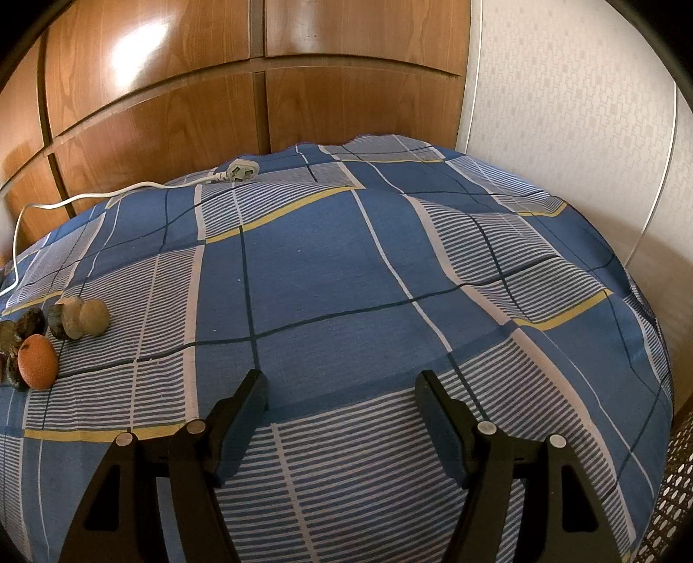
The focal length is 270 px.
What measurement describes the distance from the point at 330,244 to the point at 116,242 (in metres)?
0.236

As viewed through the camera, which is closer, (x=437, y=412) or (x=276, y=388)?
(x=437, y=412)

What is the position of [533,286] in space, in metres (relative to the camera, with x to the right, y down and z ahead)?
(0.140, -0.012, 0.158)

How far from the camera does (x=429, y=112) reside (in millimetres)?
393

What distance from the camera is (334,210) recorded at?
0.193 m

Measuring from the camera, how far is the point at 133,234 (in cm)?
21.1

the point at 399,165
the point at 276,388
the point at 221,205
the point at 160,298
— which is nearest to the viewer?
the point at 276,388

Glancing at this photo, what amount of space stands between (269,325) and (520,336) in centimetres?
14.5

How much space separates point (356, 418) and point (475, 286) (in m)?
0.121

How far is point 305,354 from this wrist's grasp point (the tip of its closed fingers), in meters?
0.022

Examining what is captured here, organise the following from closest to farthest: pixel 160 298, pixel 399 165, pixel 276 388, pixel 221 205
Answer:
pixel 276 388 → pixel 160 298 → pixel 221 205 → pixel 399 165

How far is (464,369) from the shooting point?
0.124 metres

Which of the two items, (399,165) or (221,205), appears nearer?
(221,205)

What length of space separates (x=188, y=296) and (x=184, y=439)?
117mm

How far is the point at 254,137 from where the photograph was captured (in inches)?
13.56

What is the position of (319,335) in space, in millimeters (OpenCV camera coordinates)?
(-11, 17, 139)

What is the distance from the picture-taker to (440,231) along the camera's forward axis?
18.0 cm

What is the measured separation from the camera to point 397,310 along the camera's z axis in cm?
15.3

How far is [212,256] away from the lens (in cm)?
18.5

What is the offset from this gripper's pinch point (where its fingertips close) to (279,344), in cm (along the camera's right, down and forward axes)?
(-3.3, -1.5, 0.5)

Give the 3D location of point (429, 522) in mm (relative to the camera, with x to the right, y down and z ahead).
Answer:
(34, 86, 73)

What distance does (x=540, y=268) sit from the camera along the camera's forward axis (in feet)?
0.516

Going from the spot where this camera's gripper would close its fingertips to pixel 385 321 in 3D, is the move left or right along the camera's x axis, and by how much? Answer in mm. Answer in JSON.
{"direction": "right", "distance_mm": 24}

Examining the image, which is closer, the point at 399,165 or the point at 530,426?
the point at 530,426

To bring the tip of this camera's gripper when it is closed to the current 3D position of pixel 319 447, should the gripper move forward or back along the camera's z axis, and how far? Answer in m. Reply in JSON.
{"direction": "back", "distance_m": 0.031}

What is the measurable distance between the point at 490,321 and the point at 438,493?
0.104 metres

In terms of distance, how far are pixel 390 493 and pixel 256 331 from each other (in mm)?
105
